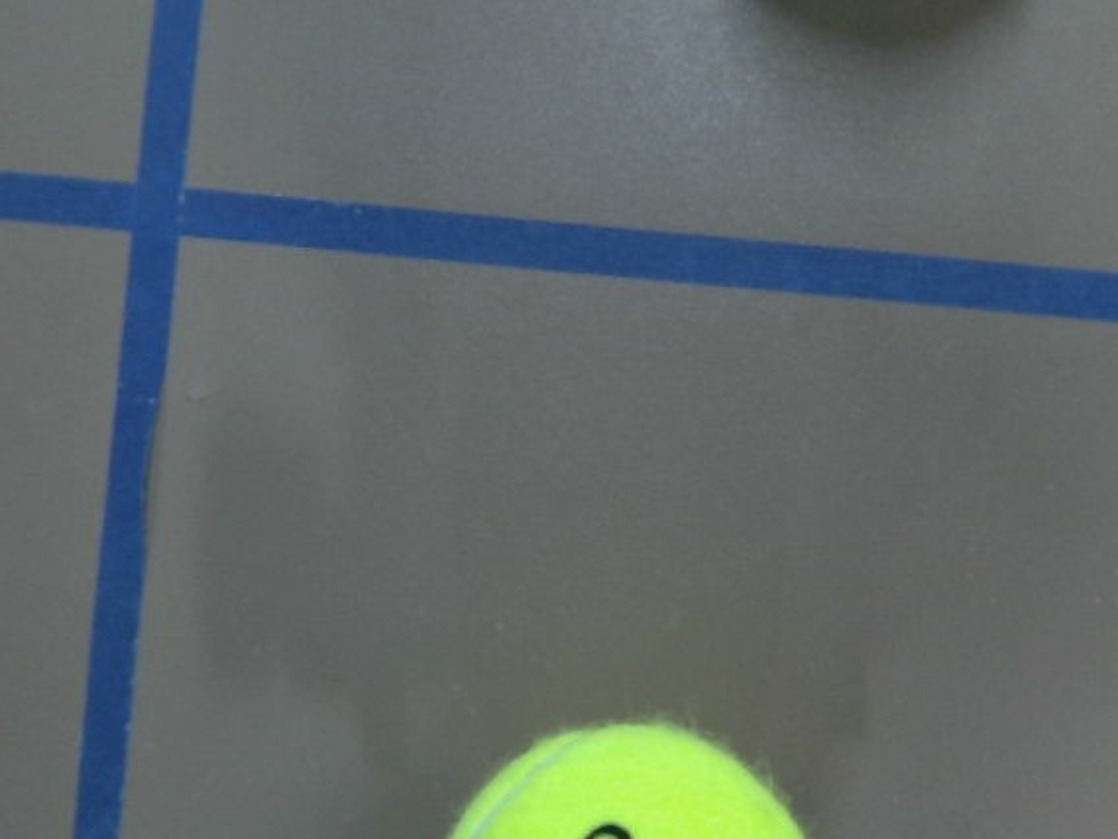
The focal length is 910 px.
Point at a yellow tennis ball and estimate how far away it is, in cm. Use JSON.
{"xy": [619, 814], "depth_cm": 13.7}
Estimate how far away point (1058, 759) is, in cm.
18.8
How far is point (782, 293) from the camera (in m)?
0.187
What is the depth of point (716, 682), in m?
0.189
